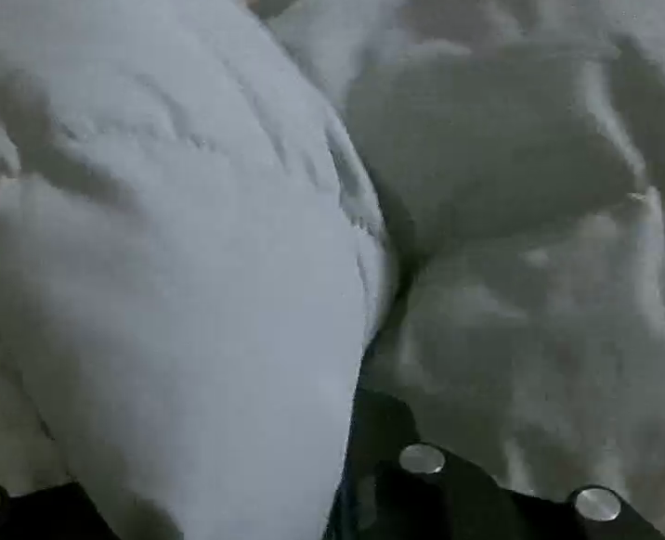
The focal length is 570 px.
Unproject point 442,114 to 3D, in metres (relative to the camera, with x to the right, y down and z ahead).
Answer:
(0.026, -0.036, 0.130)

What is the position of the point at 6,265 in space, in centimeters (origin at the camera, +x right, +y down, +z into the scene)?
(-4.4, 0.0, 7.0)

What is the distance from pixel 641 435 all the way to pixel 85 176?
120 mm

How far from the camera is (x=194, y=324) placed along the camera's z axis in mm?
75

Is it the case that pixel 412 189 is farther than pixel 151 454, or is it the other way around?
pixel 412 189

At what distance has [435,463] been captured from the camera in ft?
0.277

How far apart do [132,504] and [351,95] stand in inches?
4.10

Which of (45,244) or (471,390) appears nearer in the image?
(45,244)

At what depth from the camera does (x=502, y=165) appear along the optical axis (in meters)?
0.127

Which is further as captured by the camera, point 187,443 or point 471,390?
point 471,390

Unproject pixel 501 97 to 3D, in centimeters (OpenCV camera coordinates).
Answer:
(4.0, -4.0, 12.8)

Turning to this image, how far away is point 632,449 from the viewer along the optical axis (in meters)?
0.111

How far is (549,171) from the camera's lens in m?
0.125

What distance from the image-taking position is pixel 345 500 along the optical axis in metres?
0.085

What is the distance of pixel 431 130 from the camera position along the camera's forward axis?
130 millimetres

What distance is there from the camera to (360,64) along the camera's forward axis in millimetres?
138

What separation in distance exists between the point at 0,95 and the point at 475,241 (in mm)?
104

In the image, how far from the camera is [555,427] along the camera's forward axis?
113 millimetres

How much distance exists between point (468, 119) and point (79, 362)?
0.100m

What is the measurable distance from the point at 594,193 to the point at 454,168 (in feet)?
0.113
